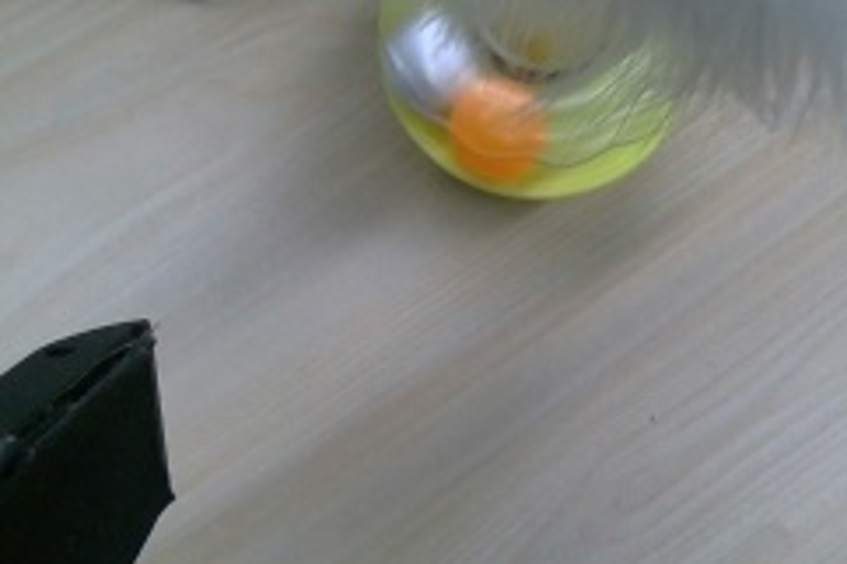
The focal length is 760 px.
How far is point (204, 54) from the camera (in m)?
0.247
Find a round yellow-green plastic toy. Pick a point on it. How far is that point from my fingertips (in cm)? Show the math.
Where the fingertips would meet: at (529, 322), depth ≈ 11.2 cm
Round yellow-green plastic toy: at (530, 134), depth ≈ 19.9 cm
Forward = object depth - fingertip depth = 19.9 - 11.2 = 8.7 cm
Right of the fingertips ≈ 0.8 cm
Down from the fingertips ≈ -4.8 cm
Straight-line distance = sqrt(forward^2 + right^2 + down^2) = sqrt(8.7^2 + 0.8^2 + (-4.8)^2) = 10.0 cm
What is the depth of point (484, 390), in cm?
23.0
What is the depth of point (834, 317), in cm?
24.2
